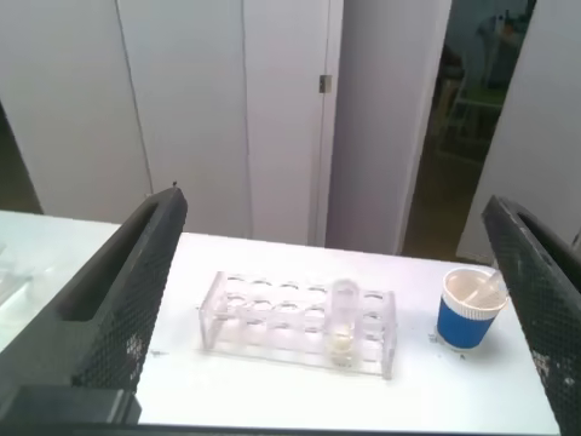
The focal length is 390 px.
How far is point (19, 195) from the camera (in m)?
2.325
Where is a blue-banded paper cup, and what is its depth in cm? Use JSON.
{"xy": [465, 320], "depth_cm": 48.3}
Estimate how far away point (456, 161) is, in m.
2.645
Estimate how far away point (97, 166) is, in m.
1.460
